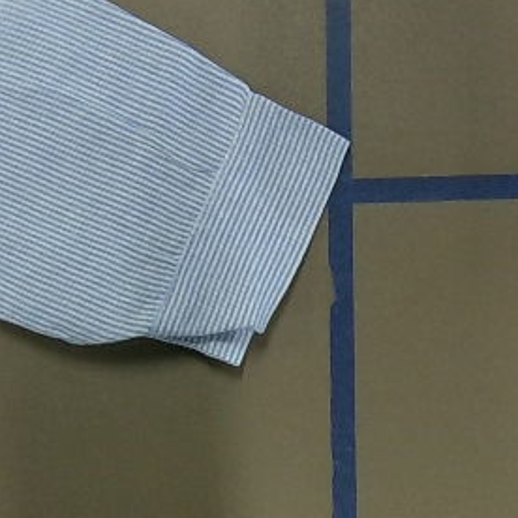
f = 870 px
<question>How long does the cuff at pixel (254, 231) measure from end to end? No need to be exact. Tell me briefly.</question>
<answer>Lengthwise, the cuff at pixel (254, 231) comes in at around 10 cm.</answer>
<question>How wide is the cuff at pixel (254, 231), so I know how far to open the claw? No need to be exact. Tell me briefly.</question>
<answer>The cuff at pixel (254, 231) measures 4 cm across.</answer>
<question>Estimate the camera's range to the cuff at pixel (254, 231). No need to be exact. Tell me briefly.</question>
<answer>In this image, the depth of the cuff at pixel (254, 231) is roughly 34 cm.</answer>
